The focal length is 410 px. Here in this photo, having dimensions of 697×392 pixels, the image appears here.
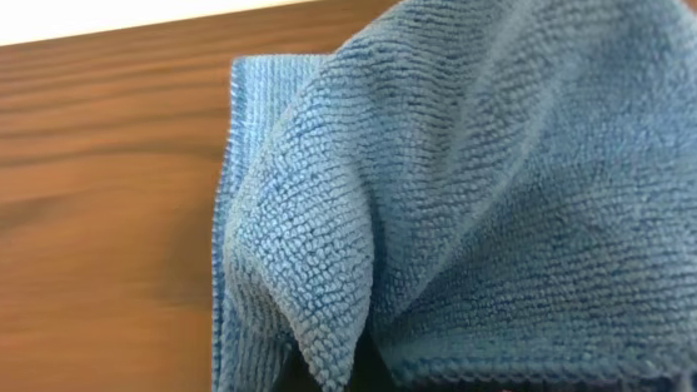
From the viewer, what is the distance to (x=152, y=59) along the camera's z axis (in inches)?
5.61

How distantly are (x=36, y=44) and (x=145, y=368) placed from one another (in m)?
0.125

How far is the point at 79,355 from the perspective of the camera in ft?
0.351

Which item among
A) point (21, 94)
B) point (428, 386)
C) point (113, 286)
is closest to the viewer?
point (428, 386)

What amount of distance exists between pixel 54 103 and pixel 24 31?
3.6 centimetres

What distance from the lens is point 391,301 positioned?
0.099m

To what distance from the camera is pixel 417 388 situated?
3.70 inches

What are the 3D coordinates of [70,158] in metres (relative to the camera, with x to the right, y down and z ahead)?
(-0.091, -0.012, 0.128)

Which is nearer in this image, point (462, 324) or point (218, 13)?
point (462, 324)

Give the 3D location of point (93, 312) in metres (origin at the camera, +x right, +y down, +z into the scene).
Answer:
(-0.073, 0.033, 0.111)

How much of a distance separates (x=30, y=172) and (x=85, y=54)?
1.87 inches

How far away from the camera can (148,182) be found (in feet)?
0.413

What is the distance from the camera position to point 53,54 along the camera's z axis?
14.2 cm

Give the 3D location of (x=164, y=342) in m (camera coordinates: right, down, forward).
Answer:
(-0.051, 0.041, 0.109)

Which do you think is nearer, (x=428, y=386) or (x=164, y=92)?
(x=428, y=386)

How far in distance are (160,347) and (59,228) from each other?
5.0 cm

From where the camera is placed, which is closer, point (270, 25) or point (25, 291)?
point (25, 291)

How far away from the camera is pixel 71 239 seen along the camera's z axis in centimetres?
11.8

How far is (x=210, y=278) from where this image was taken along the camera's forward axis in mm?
116

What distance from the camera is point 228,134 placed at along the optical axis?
125mm

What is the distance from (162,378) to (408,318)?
68 millimetres

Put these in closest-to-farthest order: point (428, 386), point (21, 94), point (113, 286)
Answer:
point (428, 386) < point (113, 286) < point (21, 94)

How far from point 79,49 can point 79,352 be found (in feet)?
0.349
